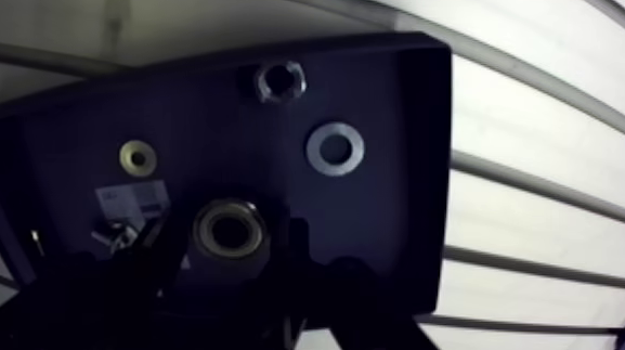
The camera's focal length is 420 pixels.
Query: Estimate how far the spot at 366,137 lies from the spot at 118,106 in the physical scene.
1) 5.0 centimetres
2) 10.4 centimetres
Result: 2) 10.4 centimetres
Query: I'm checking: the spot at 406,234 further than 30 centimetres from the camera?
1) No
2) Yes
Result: 1) No
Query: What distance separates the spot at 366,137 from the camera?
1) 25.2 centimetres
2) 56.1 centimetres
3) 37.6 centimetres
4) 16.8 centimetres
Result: 4) 16.8 centimetres
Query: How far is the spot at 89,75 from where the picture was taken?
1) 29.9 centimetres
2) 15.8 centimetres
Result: 2) 15.8 centimetres
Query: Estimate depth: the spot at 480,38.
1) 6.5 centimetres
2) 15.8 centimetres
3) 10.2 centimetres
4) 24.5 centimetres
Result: 2) 15.8 centimetres
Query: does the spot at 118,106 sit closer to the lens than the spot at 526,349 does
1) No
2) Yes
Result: 2) Yes
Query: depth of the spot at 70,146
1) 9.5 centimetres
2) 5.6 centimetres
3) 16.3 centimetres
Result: 3) 16.3 centimetres
